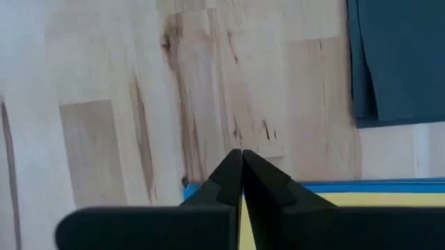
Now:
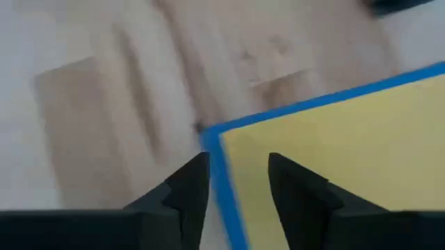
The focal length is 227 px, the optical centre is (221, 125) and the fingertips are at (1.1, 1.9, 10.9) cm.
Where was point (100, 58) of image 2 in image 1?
[116, 105]
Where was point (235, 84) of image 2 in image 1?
[221, 155]
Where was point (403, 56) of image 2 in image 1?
[366, 166]
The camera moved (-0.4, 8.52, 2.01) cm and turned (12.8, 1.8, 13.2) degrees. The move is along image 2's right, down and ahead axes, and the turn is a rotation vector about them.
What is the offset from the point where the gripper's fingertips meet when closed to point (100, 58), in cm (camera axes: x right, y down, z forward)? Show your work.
Match in image 1: (116, 105)
Lens distortion: small
Without the rotation = (116, 105) rotated by (-12.8, -1.8, -13.2) degrees = (109, 182)
Parallax in y = 182 - 58 = 124 px
Pixels from centre = 182 - 125 = 57 px
Depth = (focal length * move down - pixels from centre * move ahead) / parallax = (227 * 8.52 - 57 * 2.01) / 124 = (1934.04 - 114.57) / 124 = 1819.47 / 124 = 14.7 cm
Right of the camera = (x - centre x) * depth / focal length = (100 - 221) * 14.7 / 227 = -7.8 cm
Down from the camera = (y - centre y) * depth / focal length = (58 - 125) * 14.7 / 227 = -4.3 cm
Offset = (right, down, depth) - fingertips = (-7.8, -4.3, 14.7) - (1.1, 1.9, 10.9) = (-8.9, -6.2, 3.8) cm
Would the fingertips close on that exact spot? no
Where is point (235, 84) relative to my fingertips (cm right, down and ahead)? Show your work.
Match in image 1: (221, 155)
Lens distortion: small
Without the rotation = (221, 155) rotated by (-12.8, -1.8, -13.2) degrees = (227, 209)
Parallax in y = 209 - 84 = 125 px
Pixels from centre = 209 - 125 = 84 px
Depth = (focal length * move down - pixels from centre * move ahead) / parallax = (227 * 8.52 - 84 * 2.01) / 125 = (1934.04 - 168.84) / 125 = 1765.2 / 125 = 14.1 cm
Right of the camera = (x - centre x) * depth / focal length = (235 - 221) * 14.1 / 227 = 0.9 cm
Down from the camera = (y - centre y) * depth / focal length = (84 - 125) * 14.1 / 227 = -2.5 cm
Offset = (right, down, depth) - fingertips = (0.9, -2.5, 14.1) - (1.1, 1.9, 10.9) = (-0.2, -4.4, 3.2) cm
Would the fingertips close on that exact spot? no
